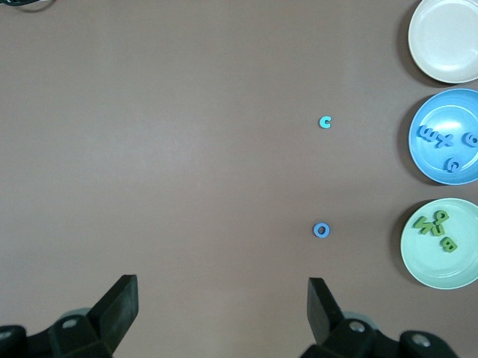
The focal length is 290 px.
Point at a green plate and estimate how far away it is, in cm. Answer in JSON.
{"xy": [441, 268], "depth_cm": 63.4}
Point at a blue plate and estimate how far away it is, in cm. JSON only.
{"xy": [444, 128], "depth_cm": 61.0}
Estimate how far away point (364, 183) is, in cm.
63.0
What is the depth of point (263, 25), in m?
0.612
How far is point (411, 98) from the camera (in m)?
0.615
